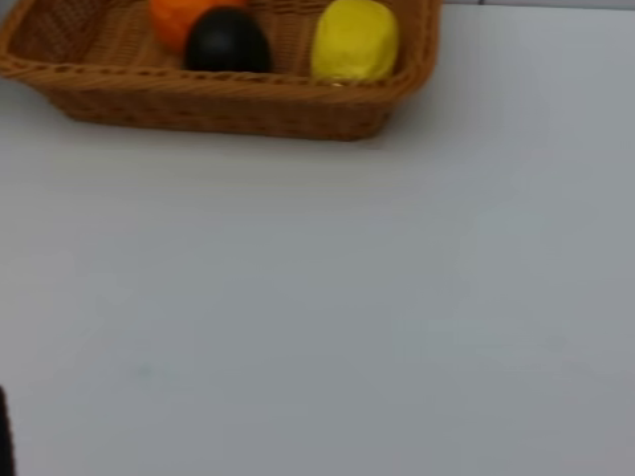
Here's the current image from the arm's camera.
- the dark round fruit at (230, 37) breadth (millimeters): 52
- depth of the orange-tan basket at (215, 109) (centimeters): 52.4
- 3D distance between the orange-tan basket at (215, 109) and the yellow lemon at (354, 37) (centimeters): 10.1
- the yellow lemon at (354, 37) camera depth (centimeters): 51.2
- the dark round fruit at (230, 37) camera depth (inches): 20.3
